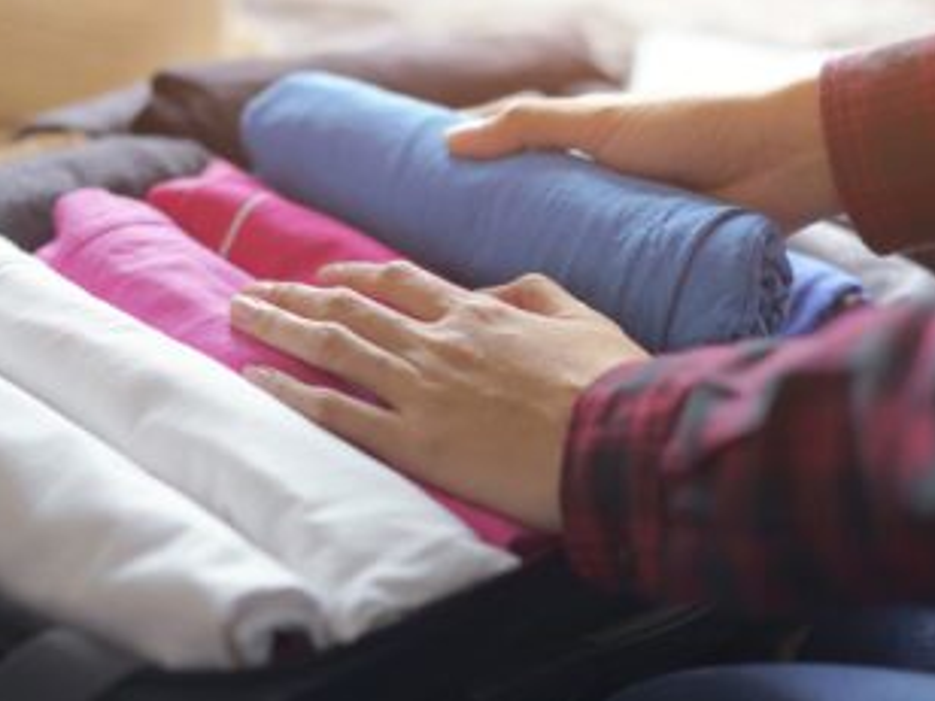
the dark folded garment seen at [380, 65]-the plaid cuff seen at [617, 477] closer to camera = plaid cuff
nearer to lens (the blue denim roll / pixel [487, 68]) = blue denim roll
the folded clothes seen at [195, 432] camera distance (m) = 1.065
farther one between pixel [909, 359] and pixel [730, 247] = pixel [730, 247]
